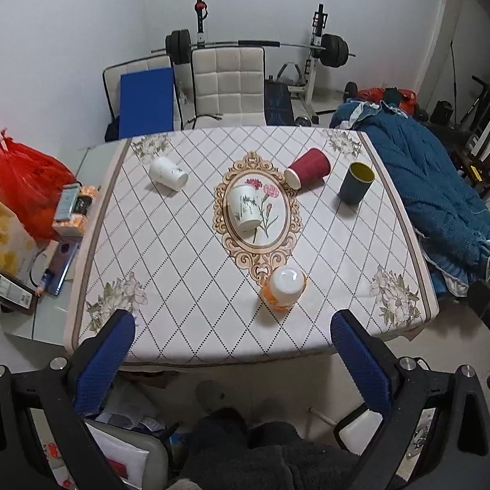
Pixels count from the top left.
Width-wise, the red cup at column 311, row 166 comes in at 0.075 m.
